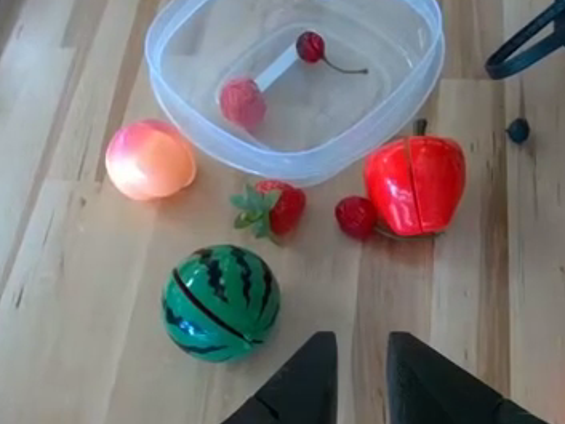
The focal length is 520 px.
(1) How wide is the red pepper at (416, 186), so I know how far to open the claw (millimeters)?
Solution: 55
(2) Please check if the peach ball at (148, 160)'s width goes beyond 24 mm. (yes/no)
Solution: yes
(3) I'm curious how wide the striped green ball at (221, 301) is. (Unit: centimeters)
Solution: 5.9
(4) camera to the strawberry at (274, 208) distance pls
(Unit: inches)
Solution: 12.0
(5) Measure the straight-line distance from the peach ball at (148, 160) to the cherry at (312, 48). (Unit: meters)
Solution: 0.142
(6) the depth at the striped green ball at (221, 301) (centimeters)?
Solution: 25.0
